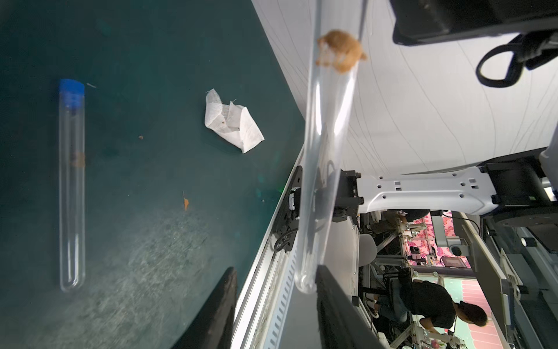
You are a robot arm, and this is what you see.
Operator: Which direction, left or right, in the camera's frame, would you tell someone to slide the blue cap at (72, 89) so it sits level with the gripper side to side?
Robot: Right.
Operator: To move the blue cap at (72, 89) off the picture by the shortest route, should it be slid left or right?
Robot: Left.
